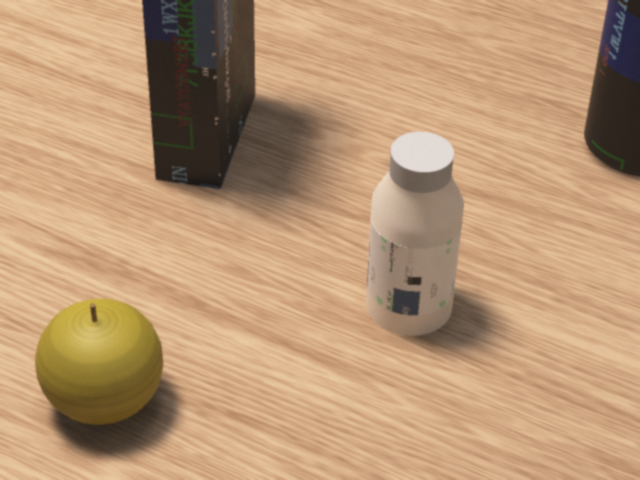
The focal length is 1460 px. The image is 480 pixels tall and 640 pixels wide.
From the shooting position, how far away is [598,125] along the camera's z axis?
83.5 cm

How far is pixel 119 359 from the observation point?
66.6cm

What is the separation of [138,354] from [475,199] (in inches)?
9.51

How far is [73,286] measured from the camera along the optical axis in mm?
768

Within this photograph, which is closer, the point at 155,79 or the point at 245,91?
the point at 155,79

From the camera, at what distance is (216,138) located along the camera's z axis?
801 millimetres

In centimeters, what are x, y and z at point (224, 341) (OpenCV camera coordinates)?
(-4.8, 5.1, 74.1)

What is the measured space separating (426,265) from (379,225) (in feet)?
0.100

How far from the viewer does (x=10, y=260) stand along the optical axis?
781 mm

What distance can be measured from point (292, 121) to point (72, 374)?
265mm

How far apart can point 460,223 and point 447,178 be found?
30 mm

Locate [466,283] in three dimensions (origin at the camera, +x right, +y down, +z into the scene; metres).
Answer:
(0.078, 0.023, 0.775)

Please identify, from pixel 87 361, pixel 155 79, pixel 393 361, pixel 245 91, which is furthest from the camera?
pixel 245 91

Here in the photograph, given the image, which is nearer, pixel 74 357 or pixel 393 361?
pixel 74 357

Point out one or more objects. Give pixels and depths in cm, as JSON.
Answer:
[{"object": "bottle", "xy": [414, 237], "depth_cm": 70.0}]

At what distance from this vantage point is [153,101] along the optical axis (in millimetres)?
792

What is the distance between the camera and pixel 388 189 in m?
0.701

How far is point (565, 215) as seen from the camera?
0.816 meters
